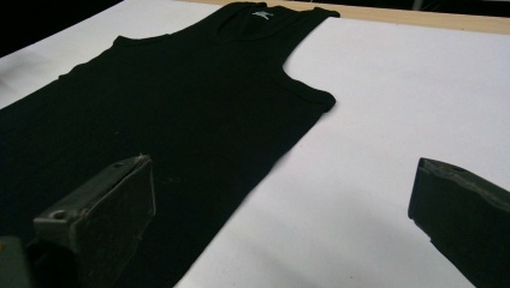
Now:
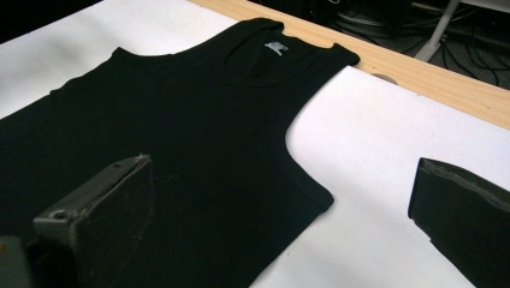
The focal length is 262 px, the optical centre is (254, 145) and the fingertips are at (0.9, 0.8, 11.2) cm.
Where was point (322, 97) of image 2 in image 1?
[312, 38]
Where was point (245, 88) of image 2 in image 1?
[240, 43]
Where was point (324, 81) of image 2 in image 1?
[311, 28]
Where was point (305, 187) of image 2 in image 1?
[307, 94]
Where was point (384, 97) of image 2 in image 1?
[367, 31]
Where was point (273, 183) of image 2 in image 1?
[277, 97]
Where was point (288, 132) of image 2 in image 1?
[284, 65]
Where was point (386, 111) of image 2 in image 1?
[371, 38]
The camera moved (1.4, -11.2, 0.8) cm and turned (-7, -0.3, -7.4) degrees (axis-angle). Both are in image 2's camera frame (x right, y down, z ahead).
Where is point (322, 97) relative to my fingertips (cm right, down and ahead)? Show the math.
In image 1: (312, 38)
Lens distortion: small
Without the rotation = (312, 38) rotated by (7, 0.3, 7.4) degrees = (333, 8)
Disparity in y = 8 - 97 = -89 px
Pixels from centre = 8 - 145 = -137 px
Depth = (focal length · move down - pixels from centre · move ahead) / disparity = (262 · (-11.2) - (-137) · 0.8) / (-89) = (-2934.4 - (-109.6)) / (-89) = -2824.8 / (-89) = 31.7 cm
Right of the camera ≈ 8.4 cm
Down from the camera ≈ -5.8 cm
From the fingertips = (right, down, depth) - fingertips = (8.4, -5.8, 31.7) - (0.9, 0.8, 11.2) = (7.5, -6.6, 20.5) cm
If I closed now, would that point be between the fingertips? no
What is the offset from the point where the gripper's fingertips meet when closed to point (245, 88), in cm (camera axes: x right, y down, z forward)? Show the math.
In image 1: (240, 43)
Lens distortion: small
Without the rotation = (240, 43) rotated by (7, 0.3, 7.4) degrees = (257, 3)
Disparity in y = 3 - 88 = -85 px
Pixels from centre = 3 - 145 = -142 px
Depth = (focal length · move down - pixels from centre · move ahead) / disparity = (262 · (-11.2) - (-142) · 0.8) / (-85) = (-2934.4 - (-113.6)) / (-85) = -2820.8 / (-85) = 33.2 cm
Right of the camera = (x - centre x) · depth / focal length = (245 - 254) · 33.2 / 262 = -1.1 cm
Down from the camera = (y - centre y) · depth / focal length = (88 - 145) · 33.2 / 262 = -7.2 cm
From the fingertips = (right, down, depth) - fingertips = (-1.1, -7.2, 33.2) - (0.9, 0.8, 11.2) = (-2.0, -8.0, 22.0) cm
If I closed now, would that point be between the fingertips? no
